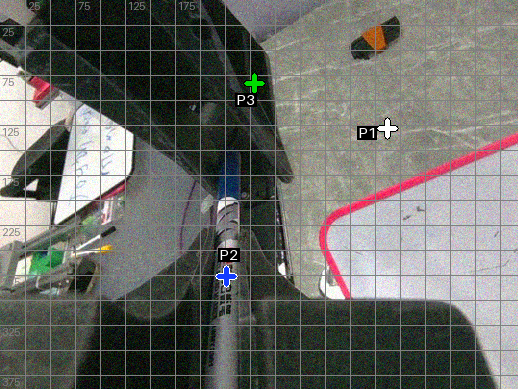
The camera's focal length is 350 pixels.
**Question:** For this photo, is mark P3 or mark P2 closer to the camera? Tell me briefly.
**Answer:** Mark P2.

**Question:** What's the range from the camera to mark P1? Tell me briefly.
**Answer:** Mark P1 sits about 47.9 centimetres away.

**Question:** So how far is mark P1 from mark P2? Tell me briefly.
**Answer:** The distance is about 42.3 centimetres.

